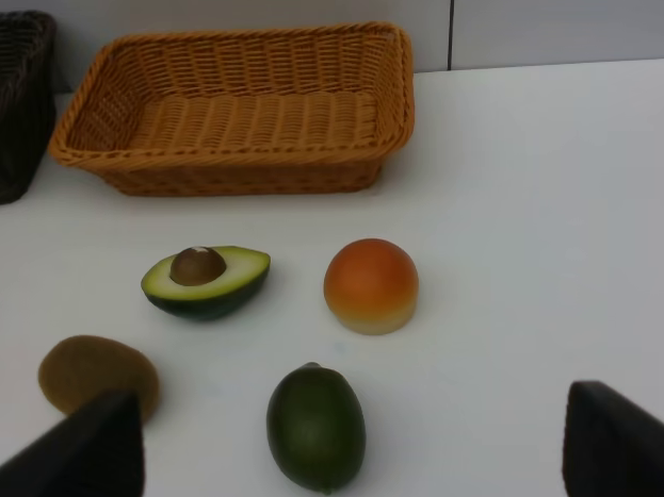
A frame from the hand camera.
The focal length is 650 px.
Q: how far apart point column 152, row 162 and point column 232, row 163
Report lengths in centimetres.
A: The distance is about 6.2 centimetres.
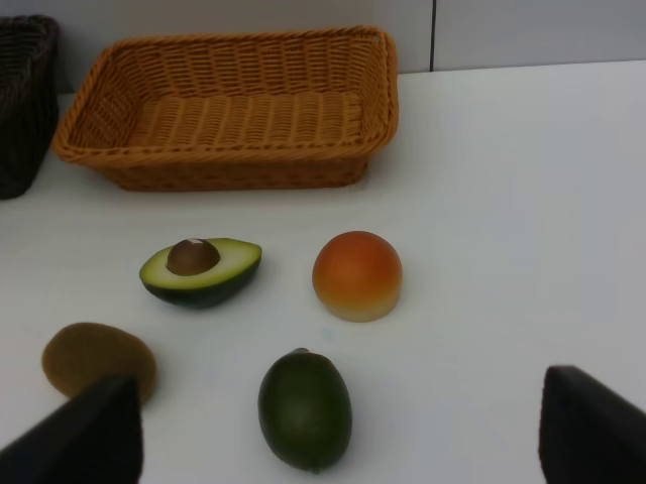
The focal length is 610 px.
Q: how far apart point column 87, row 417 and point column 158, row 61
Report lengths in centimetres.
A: The distance is about 61.1 centimetres.
